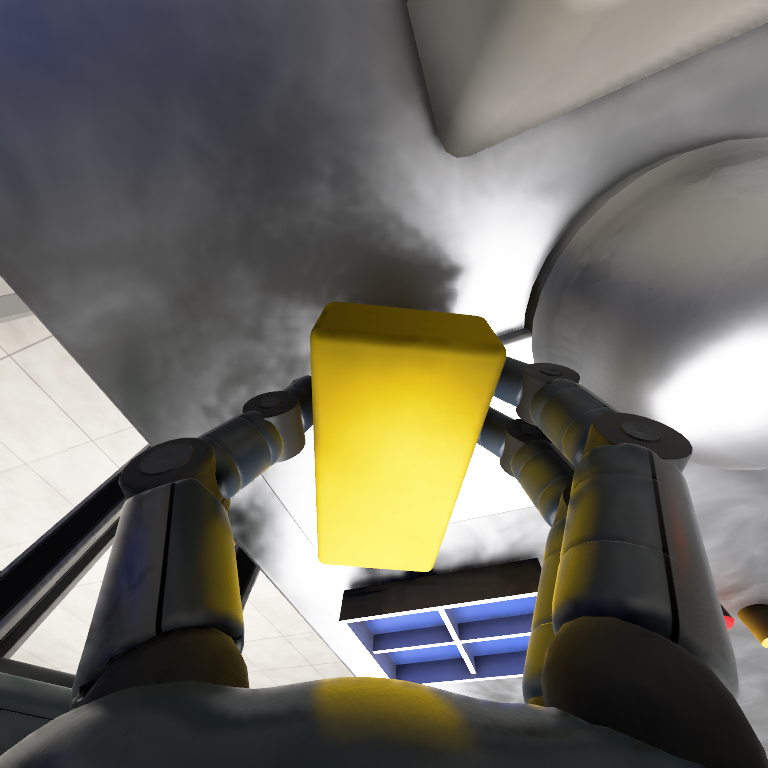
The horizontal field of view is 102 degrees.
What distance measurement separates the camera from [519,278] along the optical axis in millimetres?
159

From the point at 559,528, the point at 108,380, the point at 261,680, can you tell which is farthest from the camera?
the point at 261,680

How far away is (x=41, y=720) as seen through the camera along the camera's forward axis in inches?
11.79

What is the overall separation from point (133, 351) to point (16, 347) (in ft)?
5.444

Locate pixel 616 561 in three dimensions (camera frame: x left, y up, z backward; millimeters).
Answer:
(-32, -24, -42)

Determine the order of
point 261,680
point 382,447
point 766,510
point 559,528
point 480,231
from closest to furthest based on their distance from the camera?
point 559,528
point 382,447
point 480,231
point 766,510
point 261,680

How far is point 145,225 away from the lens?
157 millimetres

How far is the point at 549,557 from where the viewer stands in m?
0.072

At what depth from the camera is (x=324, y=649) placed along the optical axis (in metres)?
2.232

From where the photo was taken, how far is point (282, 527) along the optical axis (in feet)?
0.852

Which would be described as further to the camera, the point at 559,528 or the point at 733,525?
the point at 733,525

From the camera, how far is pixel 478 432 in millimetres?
108

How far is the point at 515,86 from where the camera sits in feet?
0.203

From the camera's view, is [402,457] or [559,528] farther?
[402,457]

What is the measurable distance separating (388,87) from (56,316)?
0.219 m

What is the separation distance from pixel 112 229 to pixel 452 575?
1.112ft

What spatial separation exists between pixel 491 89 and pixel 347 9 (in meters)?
0.101

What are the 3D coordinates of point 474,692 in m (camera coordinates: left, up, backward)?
(-0.113, -0.385, -0.385)

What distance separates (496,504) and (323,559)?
4.99 inches

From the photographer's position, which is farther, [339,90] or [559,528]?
[339,90]

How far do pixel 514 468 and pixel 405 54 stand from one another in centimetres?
16.5

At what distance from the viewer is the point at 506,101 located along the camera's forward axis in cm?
7.0

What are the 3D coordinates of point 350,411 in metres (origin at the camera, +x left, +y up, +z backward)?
(0.011, -0.009, -0.103)
